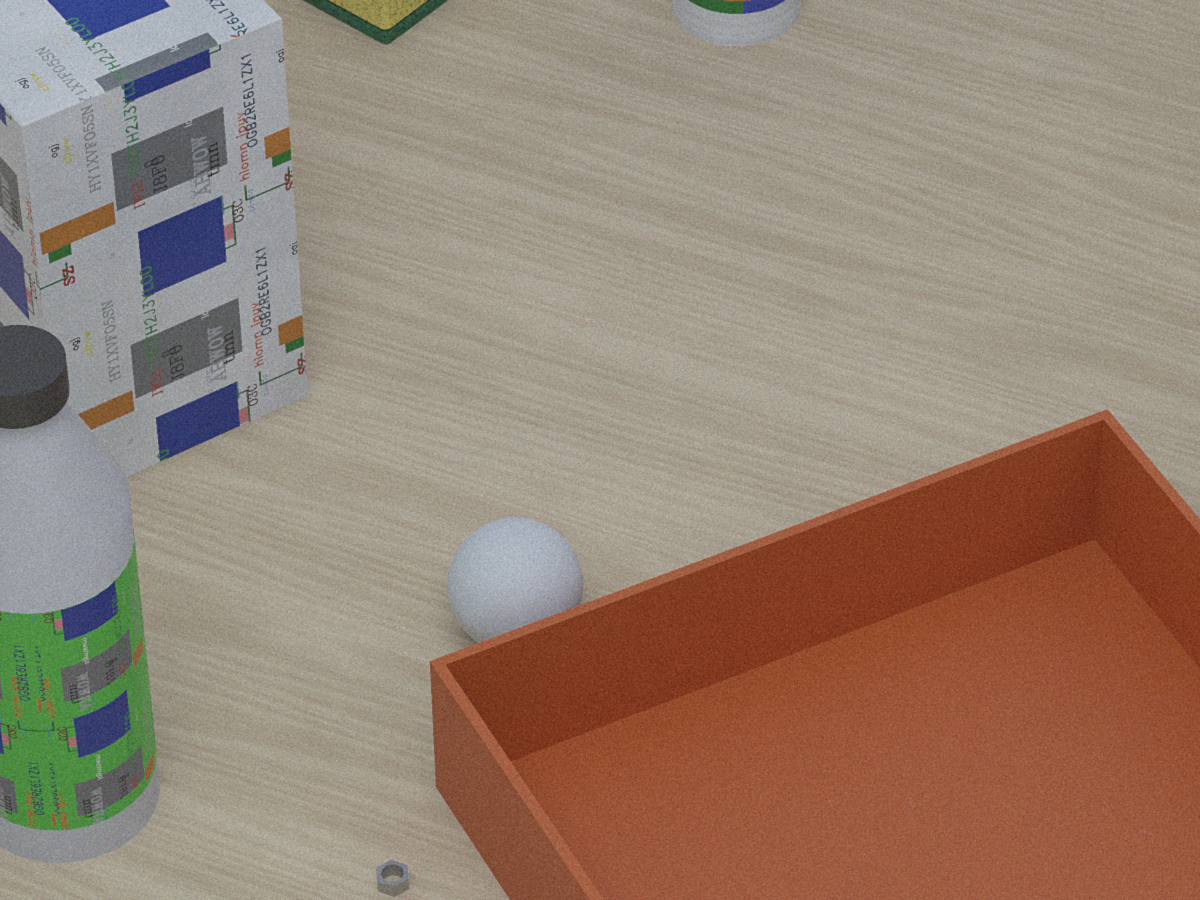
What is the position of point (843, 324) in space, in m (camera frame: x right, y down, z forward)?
(0.083, -0.043, 1.785)

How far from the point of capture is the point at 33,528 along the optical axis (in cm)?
152.0

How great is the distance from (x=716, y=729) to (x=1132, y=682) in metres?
0.133

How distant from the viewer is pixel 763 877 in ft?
5.257

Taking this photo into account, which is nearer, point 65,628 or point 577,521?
point 65,628

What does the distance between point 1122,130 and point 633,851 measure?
382 mm

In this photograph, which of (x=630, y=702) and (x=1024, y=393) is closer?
(x=630, y=702)

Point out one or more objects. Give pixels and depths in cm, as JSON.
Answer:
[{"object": "ball", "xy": [512, 577], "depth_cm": 164.6}]

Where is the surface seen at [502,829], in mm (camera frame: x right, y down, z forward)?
(-29, 115, 1583)

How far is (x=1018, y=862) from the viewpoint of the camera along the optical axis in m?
1.606

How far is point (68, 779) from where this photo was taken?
5.210ft

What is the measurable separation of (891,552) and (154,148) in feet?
0.870

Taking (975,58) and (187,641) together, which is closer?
(187,641)

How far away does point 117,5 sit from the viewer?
5.418 ft

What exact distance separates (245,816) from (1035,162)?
0.403m

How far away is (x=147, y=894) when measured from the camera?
1.604m

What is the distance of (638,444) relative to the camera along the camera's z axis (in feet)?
5.720

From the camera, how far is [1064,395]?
175.8 centimetres
